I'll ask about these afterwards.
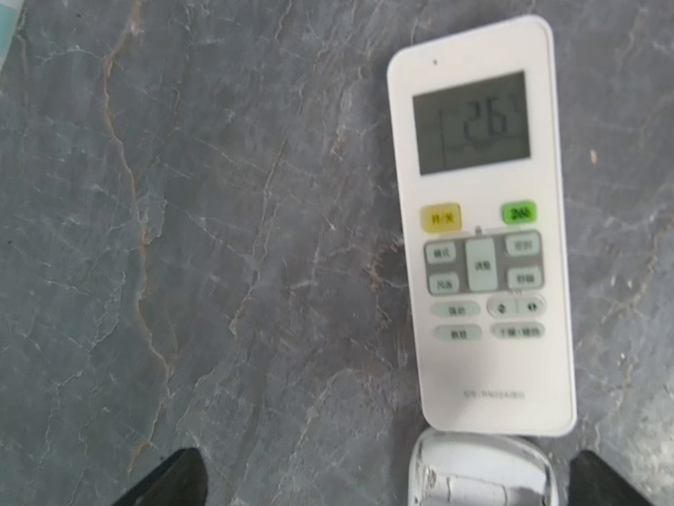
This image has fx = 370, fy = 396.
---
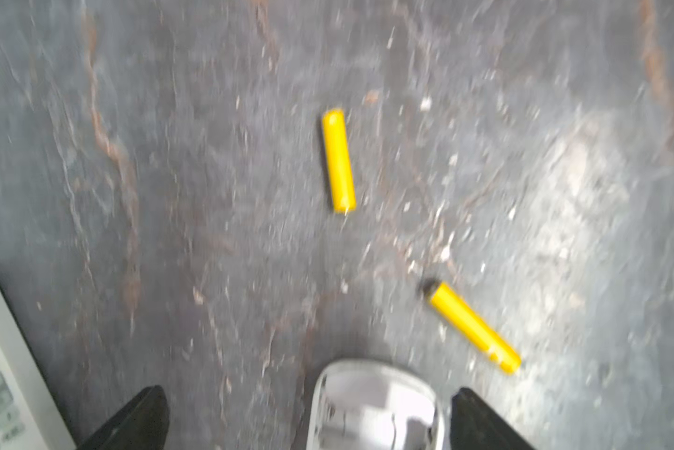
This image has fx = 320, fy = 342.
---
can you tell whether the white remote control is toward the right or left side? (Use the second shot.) Left
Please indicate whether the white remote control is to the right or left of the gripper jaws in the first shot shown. Right
